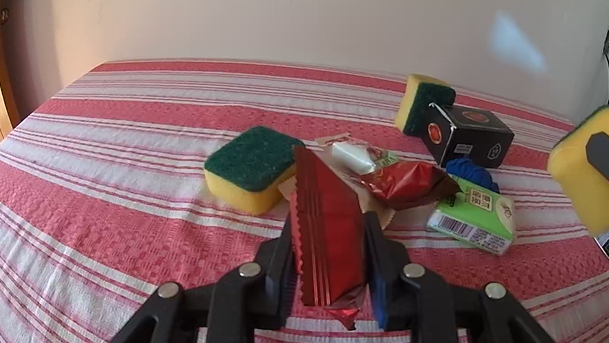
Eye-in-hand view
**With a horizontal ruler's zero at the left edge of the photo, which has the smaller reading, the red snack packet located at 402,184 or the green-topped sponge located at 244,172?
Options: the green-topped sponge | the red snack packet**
the green-topped sponge

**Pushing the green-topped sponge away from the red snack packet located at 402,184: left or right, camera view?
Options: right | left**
left

